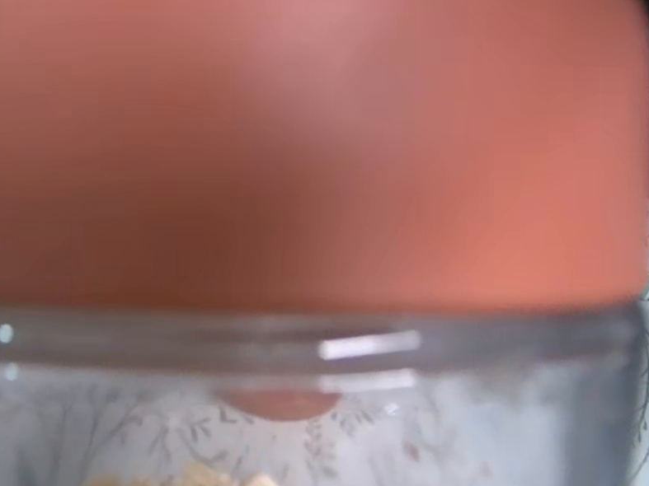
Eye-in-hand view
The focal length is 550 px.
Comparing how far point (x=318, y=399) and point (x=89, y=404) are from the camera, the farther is point (x=318, y=399).
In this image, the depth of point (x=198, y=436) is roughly 2.3 inches.
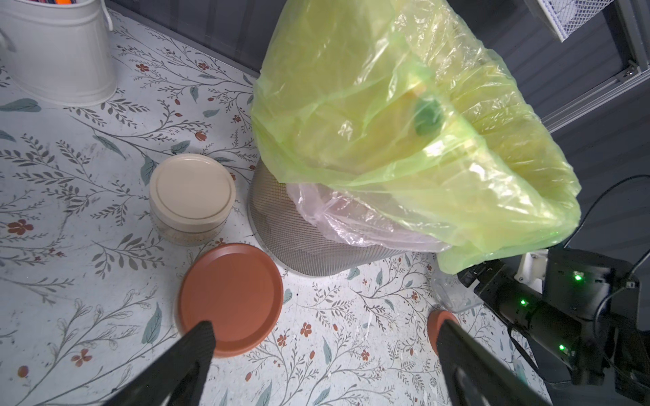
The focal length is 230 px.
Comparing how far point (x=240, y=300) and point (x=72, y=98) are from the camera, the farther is point (x=72, y=98).
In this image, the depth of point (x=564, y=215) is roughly 5.0 inches.
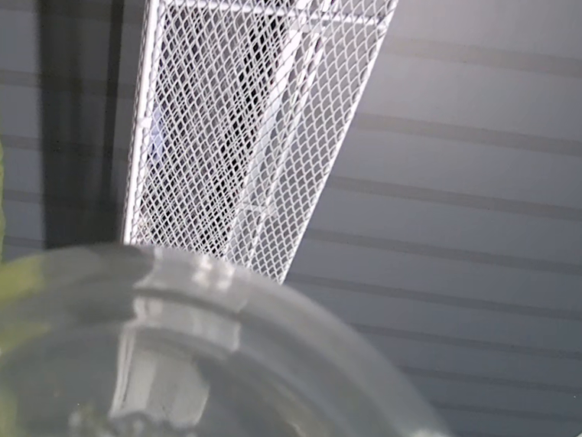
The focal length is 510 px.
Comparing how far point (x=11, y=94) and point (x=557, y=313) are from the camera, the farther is point (x=557, y=313).
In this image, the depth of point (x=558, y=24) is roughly 16.5 inches.
